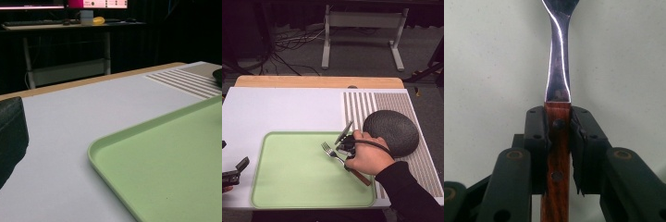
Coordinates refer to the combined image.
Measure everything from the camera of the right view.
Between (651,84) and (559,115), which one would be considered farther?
(651,84)

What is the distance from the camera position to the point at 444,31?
12.1 centimetres

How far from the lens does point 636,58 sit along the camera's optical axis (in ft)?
0.405

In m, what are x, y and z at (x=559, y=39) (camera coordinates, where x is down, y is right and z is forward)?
(-0.032, 0.002, 0.090)

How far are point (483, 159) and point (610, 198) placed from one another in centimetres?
9.6

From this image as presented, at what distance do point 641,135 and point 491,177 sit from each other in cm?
10.4

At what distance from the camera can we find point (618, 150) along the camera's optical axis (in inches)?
2.96

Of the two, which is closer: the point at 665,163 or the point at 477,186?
the point at 477,186

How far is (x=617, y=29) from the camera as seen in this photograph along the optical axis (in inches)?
4.73

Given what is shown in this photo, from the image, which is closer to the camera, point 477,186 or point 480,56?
point 477,186

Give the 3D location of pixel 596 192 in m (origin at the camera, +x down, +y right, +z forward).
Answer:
(0.032, 0.016, 0.081)

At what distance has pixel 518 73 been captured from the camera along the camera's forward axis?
125mm

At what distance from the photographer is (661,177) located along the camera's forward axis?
0.132 meters

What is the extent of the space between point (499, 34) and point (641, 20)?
84mm

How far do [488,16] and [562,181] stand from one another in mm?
104

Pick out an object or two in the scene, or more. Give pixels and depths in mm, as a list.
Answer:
- fork (559, 78): 93 mm

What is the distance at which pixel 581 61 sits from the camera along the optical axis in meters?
0.124

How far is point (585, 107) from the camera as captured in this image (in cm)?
12.9
